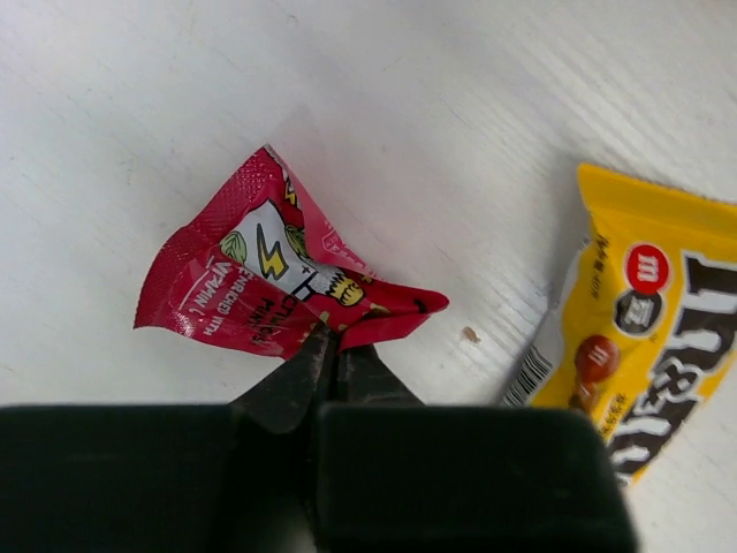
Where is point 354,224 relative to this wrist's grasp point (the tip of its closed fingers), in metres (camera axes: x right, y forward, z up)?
(0.003, -0.001, 0.035)

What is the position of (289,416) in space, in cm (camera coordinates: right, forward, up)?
(-1.1, 7.3, -2.2)

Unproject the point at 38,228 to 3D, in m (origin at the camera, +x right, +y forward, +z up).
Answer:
(-0.124, 0.173, 0.020)

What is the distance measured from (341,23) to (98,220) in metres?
0.112

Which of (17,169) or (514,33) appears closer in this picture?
(514,33)

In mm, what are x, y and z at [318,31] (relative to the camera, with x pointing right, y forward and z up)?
(-12, 128, 71)

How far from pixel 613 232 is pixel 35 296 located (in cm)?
21.2

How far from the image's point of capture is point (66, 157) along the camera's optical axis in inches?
6.25

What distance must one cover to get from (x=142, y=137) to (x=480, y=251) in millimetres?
118

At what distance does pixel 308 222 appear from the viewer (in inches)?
5.14

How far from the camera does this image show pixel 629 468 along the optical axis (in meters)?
0.137

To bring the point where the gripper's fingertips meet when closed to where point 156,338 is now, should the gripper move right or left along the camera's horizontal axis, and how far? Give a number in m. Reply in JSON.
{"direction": "left", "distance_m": 0.077}

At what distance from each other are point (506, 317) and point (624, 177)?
5.5 cm

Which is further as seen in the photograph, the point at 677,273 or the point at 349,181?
the point at 349,181

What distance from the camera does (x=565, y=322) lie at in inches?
5.07

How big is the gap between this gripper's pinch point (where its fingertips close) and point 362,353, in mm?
38

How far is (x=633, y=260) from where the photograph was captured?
11.0 centimetres

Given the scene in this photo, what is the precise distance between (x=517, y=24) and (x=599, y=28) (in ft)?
0.068

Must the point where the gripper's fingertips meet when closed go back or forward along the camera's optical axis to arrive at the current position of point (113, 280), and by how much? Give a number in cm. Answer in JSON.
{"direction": "forward", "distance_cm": 2.6}

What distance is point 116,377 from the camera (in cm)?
19.5

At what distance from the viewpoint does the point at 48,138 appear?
0.516 feet

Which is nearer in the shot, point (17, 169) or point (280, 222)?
point (280, 222)

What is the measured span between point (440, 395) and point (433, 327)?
28 mm

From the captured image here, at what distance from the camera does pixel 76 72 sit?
146mm

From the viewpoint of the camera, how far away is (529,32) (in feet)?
0.391

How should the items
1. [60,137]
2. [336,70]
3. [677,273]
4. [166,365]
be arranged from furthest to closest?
1. [166,365]
2. [60,137]
3. [336,70]
4. [677,273]

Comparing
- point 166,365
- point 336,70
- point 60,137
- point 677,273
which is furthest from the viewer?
point 166,365
